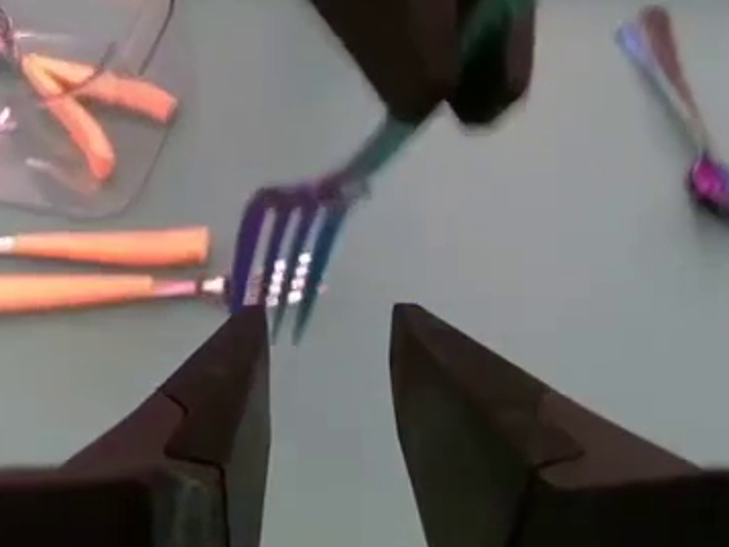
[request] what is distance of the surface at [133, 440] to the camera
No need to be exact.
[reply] 0.06 m.
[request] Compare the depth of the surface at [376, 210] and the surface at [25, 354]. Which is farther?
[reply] The surface at [376, 210].
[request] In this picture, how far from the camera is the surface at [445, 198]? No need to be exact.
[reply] 0.39 m.
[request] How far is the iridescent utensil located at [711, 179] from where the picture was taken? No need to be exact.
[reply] 0.39 m.
